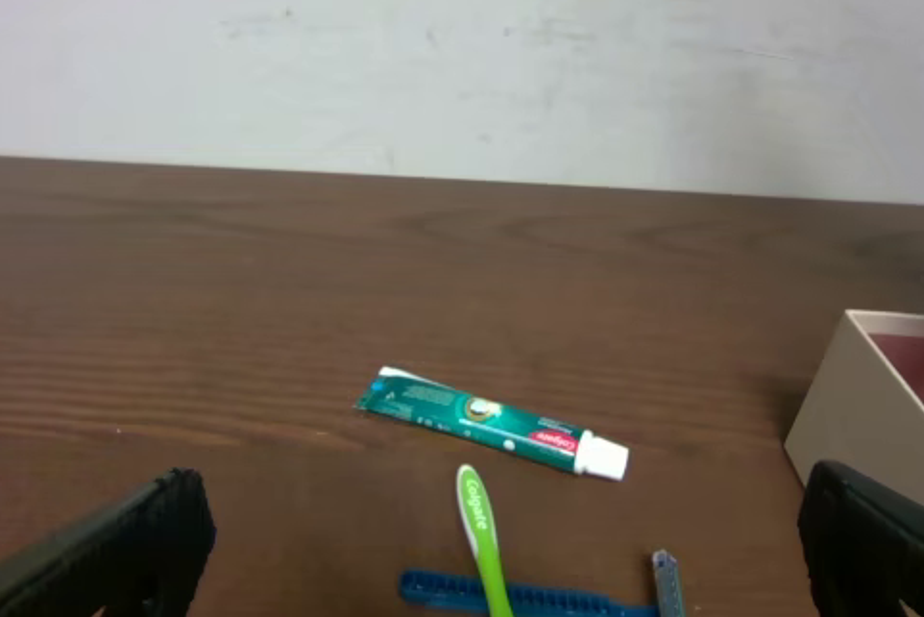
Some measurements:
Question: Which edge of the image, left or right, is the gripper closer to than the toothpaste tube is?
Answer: right

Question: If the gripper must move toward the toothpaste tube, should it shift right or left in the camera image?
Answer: left

